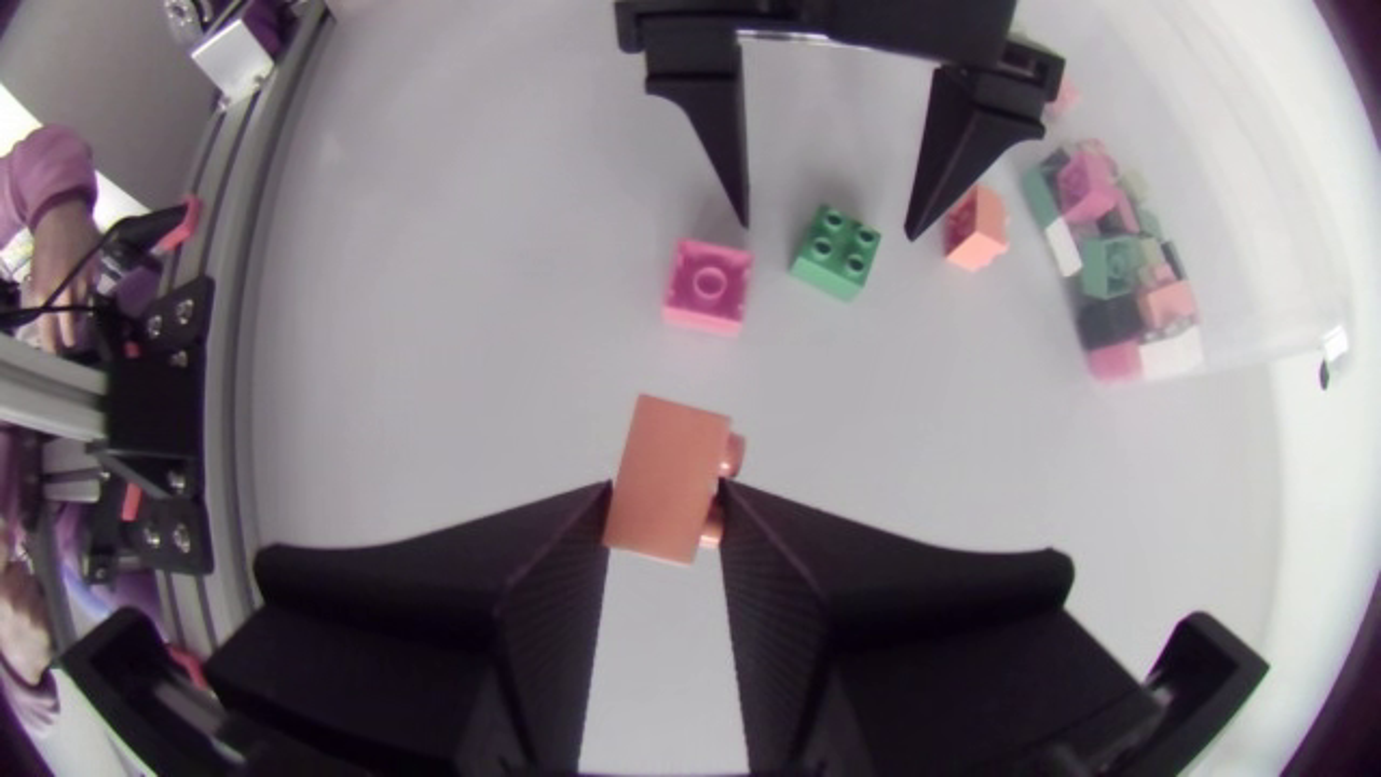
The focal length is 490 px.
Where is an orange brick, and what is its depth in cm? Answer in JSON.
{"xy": [672, 480], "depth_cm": 9.3}
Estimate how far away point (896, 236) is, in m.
0.225
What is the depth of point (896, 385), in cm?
20.7
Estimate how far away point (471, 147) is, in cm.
23.7
